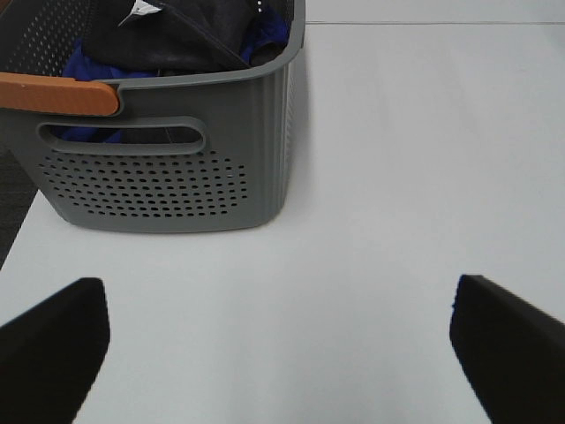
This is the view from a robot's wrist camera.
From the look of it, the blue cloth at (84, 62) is 466 mm from the camera.
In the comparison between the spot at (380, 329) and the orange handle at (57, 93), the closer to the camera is the orange handle at (57, 93).
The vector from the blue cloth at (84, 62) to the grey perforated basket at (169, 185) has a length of 200 mm.
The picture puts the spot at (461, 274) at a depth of 406 mm.
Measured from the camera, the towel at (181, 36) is 432 mm away.
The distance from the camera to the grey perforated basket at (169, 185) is 369 mm.
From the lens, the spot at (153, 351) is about 362 mm away.
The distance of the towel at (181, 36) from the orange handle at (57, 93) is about 181 mm.
